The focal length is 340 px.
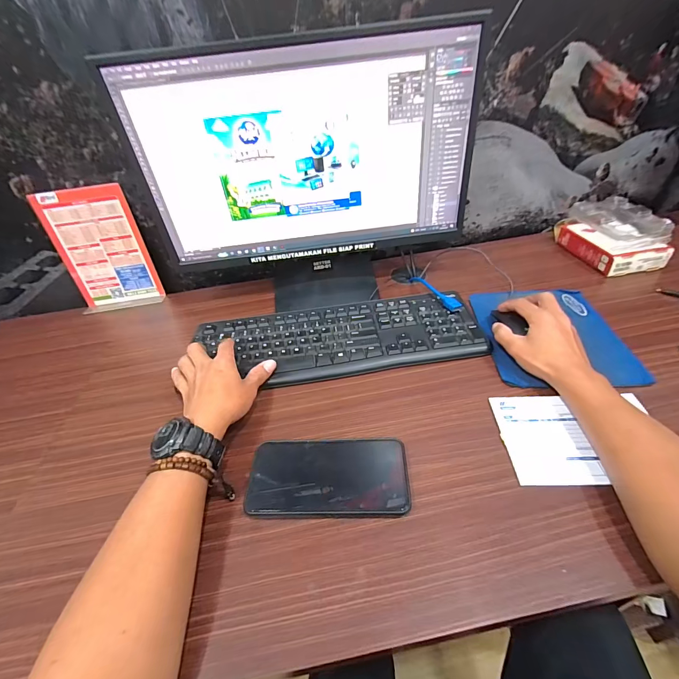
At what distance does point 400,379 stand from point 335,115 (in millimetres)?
376

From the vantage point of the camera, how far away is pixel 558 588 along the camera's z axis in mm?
270

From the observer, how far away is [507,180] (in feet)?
2.26

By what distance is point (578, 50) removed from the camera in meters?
0.57

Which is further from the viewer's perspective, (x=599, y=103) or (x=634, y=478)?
(x=599, y=103)

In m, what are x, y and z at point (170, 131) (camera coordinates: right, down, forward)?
(-0.231, -0.285, 0.462)

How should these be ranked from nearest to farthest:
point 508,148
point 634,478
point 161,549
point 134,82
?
1. point 161,549
2. point 634,478
3. point 134,82
4. point 508,148

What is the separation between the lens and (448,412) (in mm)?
404

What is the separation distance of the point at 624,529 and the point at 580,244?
526 millimetres

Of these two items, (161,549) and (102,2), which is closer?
(161,549)

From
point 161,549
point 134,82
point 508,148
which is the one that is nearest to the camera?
point 161,549

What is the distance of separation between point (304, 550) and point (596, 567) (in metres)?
0.25

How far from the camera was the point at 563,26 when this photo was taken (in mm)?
546

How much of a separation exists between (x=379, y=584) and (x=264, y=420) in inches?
8.59

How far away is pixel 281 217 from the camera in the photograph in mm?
550

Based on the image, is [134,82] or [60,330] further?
[60,330]

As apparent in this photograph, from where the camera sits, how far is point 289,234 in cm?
56.6

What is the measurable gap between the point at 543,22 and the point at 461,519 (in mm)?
738

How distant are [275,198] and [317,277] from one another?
172 millimetres

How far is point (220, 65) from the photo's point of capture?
43.1 cm

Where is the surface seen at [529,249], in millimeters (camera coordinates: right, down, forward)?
(406, -192, 721)

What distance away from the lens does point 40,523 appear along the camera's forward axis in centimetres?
34.8

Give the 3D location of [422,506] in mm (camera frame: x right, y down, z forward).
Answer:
(80, 162, 326)
